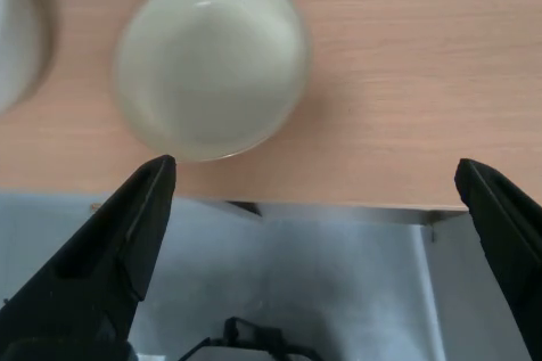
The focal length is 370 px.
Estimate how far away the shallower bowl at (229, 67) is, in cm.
28.0
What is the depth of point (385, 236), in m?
1.017
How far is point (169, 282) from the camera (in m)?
1.067
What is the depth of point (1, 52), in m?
0.255
